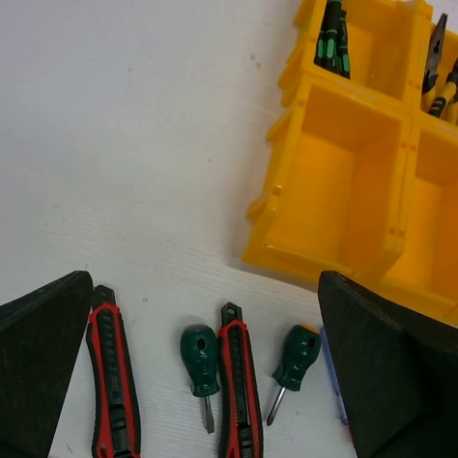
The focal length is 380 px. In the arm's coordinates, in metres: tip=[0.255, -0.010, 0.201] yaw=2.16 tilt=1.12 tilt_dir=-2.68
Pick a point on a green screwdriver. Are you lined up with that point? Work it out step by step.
Green screwdriver: pixel (198, 340)
Spot straight below the gripper: (156, 303)
Error right in the picture ≈ 0.034 m
Error up in the picture ≈ -0.032 m
Picture right, in the arm's axes = (cos(yaw), sin(yaw)) = (cos(2.16), sin(2.16)) = (-0.556, 0.831)
Picture up, in the arm's axes = (-sin(yaw), cos(yaw)) = (-0.831, -0.556)
Move = error right * picture right + error up * picture up = 0.034 * (-0.556, 0.831) + (-0.032) * (-0.831, -0.556) = (0.008, 0.046) m
New position = tip + move = (0.255, -0.010) + (0.008, 0.046) = (0.263, 0.036) m
Distance to move = sqrt(0.008^2 + 0.046^2) = 0.047 m
Lined up (within 0.02 m)? 0.047 >= 0.02, so no
